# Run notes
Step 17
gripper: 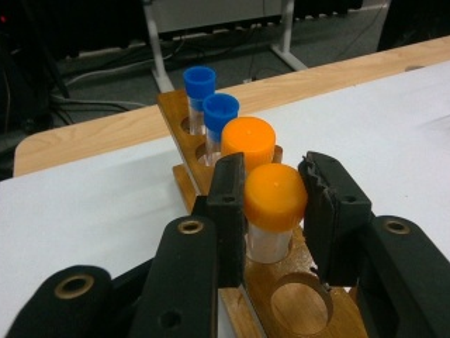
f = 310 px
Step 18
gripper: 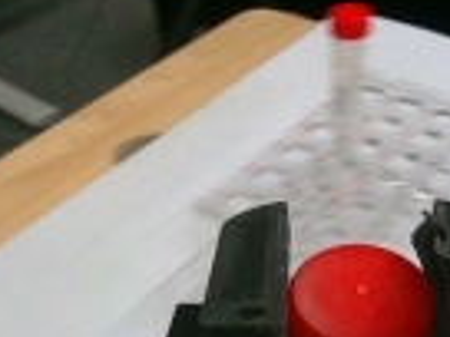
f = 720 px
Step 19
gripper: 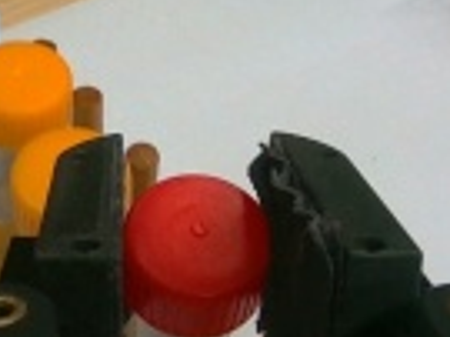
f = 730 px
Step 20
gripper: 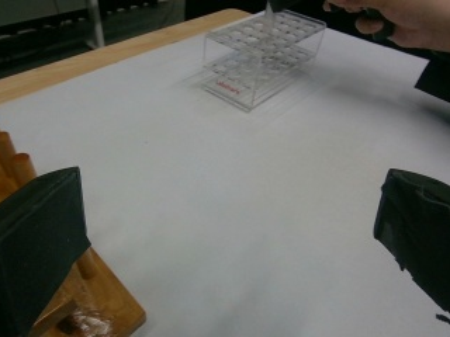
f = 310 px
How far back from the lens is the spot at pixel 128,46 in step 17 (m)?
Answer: 1.980
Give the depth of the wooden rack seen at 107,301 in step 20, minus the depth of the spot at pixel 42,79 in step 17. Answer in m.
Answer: -1.208
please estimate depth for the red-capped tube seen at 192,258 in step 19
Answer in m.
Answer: 0.089
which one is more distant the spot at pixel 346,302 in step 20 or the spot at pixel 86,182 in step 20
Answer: spot at pixel 86,182 in step 20
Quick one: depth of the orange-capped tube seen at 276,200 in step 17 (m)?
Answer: 0.084
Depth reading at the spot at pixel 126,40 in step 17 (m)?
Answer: 1.955
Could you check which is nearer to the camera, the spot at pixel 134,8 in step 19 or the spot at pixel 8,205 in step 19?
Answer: spot at pixel 8,205 in step 19
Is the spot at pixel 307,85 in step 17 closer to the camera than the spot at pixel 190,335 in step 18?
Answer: Nope.
